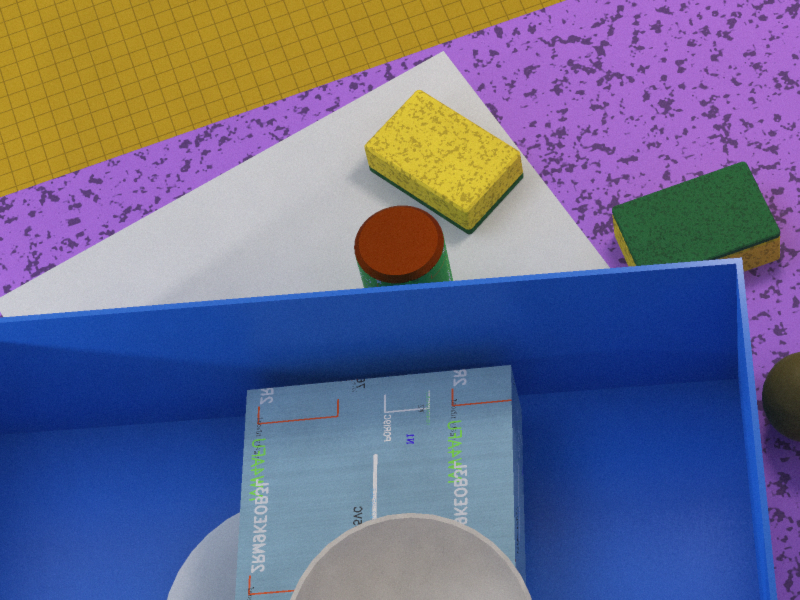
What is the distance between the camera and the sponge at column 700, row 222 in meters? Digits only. 1.86
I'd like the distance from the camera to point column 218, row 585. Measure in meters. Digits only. 1.79
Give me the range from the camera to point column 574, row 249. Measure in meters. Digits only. 1.91
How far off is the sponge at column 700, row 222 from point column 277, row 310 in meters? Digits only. 0.35
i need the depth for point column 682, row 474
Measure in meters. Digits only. 1.80
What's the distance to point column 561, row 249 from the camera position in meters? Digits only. 1.91
